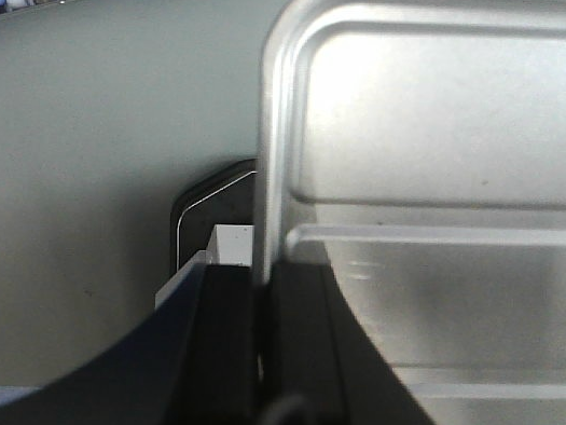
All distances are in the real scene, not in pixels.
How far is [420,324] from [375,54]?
0.281ft

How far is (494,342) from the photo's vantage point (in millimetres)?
179

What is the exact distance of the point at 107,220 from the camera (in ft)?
3.38

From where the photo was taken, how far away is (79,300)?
1122 millimetres

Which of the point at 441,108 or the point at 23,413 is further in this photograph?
the point at 441,108

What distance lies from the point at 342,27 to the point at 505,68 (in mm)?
45

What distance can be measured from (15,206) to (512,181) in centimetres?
108.7

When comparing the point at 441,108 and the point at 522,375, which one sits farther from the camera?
the point at 522,375

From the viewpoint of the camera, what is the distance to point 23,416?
0.06 metres

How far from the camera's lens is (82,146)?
887mm

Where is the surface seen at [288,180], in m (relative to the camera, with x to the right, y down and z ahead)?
(0.001, -0.009, 0.143)

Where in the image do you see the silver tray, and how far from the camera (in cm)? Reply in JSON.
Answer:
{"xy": [437, 137], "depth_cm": 14.3}

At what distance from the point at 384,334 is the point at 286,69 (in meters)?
0.10

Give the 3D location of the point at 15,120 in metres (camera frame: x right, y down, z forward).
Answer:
(-0.512, -0.177, 1.000)

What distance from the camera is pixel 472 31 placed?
13.9cm

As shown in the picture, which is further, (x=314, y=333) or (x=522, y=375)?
(x=522, y=375)

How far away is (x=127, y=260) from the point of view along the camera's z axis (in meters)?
1.11

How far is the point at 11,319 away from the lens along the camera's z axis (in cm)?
115.8
